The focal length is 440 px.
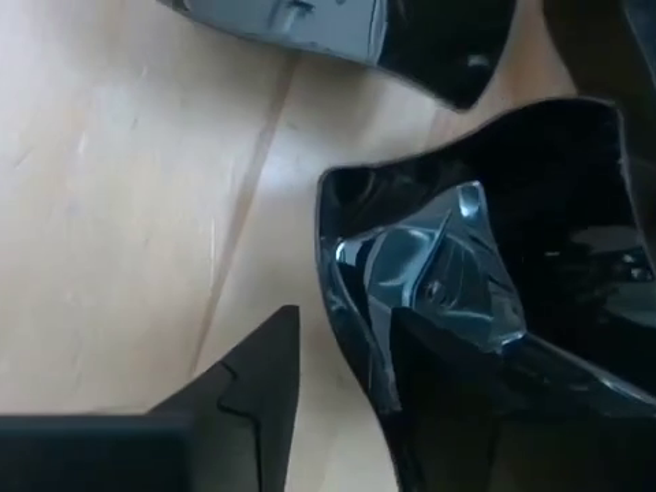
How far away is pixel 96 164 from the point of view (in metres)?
0.105

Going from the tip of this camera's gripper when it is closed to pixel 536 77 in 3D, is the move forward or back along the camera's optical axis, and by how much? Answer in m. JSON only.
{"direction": "forward", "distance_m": 0.040}

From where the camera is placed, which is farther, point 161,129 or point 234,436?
point 161,129

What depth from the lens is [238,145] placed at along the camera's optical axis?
11.6 centimetres

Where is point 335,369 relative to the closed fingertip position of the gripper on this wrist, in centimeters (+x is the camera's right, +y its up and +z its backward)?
(-0.2, -1.5, -1.5)

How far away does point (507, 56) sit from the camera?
0.478ft

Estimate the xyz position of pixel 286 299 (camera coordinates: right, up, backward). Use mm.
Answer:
(-11, -14, -120)

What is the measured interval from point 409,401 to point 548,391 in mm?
32

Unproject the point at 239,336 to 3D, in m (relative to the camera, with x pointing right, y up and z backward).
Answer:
(-0.023, -0.024, -0.116)

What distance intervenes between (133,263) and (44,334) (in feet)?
0.084

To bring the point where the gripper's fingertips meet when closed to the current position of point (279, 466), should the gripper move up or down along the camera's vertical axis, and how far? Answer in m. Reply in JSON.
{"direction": "down", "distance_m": 0.019}

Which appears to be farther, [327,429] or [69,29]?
[327,429]

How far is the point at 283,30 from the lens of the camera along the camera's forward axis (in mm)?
91

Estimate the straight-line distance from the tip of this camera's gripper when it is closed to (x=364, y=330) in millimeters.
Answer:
13

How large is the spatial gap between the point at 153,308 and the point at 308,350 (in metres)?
0.042

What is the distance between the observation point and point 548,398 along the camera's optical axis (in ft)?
0.214

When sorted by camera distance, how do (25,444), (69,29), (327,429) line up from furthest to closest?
(327,429)
(69,29)
(25,444)

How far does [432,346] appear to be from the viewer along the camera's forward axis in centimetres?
8.3

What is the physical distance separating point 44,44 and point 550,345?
0.141m

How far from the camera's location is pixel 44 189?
0.332 ft

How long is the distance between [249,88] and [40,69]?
0.161 feet

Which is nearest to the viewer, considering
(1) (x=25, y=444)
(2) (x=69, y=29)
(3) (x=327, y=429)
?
(1) (x=25, y=444)

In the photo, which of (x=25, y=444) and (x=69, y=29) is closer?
(x=25, y=444)

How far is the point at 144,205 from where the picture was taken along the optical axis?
0.109 m

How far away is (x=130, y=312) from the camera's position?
10.7cm

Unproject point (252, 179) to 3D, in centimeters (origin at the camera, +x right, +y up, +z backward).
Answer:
(-2.0, 1.7, -11.7)

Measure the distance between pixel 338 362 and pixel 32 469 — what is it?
0.310 ft
